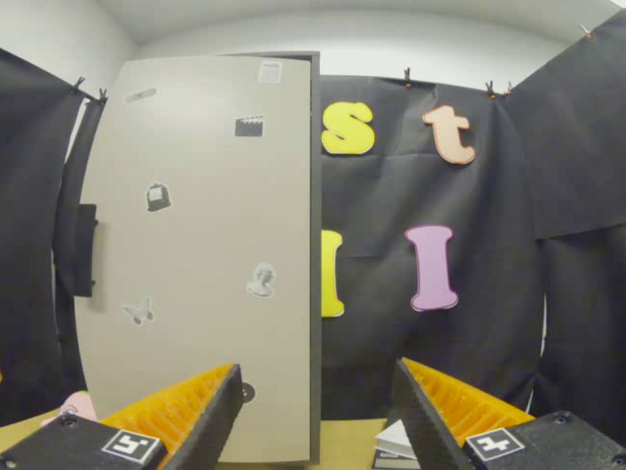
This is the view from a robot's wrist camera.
**Need to know if pixel [453, 453] is further from the camera than pixel [399, 80]. Yes or no?**
no

**How far does the camera sit from pixel [469, 339]? I need it in cm. Digits only.**
86.5

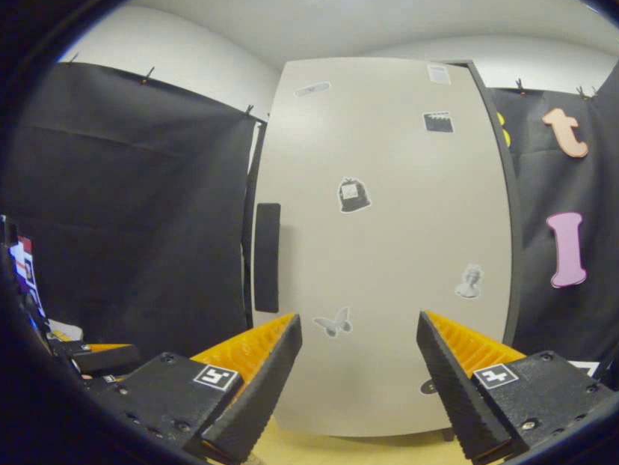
**Need to know if pixel [422, 86] is further from the camera than pixel [467, 290]. Yes or no?**
yes

**How far does the camera sit from pixel [460, 331]? I need it in cm. Digits only.**
10.4

